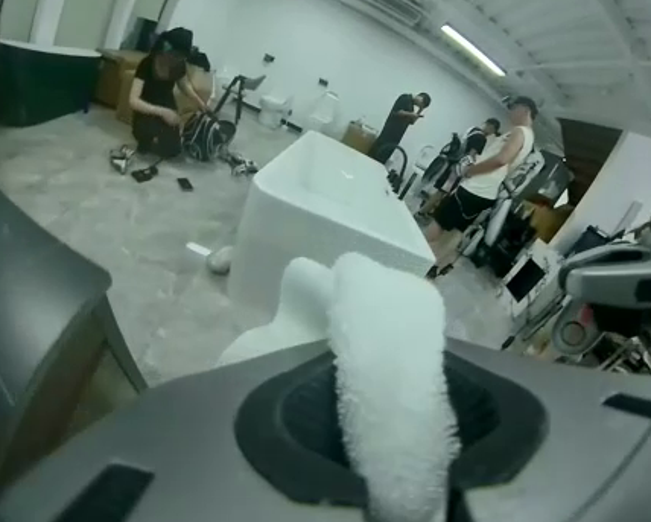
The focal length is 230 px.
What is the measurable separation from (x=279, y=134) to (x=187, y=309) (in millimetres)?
3368

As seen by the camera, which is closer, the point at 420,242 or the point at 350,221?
the point at 350,221

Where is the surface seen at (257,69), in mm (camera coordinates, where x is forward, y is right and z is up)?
(3444, -1474, 3442)

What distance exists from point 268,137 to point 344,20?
2.570 metres

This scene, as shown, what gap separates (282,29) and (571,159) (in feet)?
18.988

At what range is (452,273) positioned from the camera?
7.047ft

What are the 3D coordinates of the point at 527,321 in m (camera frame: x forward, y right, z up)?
(1.766, 1.971, -0.722)

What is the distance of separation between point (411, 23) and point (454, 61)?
1.014m

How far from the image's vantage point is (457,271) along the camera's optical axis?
222.8 centimetres

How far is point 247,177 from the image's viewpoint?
1.948 meters

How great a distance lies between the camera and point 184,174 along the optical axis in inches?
63.02

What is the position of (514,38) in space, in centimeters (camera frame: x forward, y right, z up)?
(140.7, 227.9, 283.4)

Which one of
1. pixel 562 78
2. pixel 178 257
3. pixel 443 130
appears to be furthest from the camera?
pixel 443 130

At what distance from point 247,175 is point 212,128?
49.3 cm

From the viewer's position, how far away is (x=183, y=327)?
2.893 ft

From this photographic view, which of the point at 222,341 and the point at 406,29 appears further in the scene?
the point at 406,29

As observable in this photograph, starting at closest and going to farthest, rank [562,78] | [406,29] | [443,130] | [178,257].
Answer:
[178,257] < [562,78] < [406,29] < [443,130]

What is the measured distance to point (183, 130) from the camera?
160.1 cm

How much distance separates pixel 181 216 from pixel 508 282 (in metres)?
2.901

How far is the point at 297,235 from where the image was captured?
805mm

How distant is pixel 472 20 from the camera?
1463 millimetres

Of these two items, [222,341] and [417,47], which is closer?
[222,341]

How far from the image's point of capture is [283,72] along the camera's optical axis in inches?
135.60
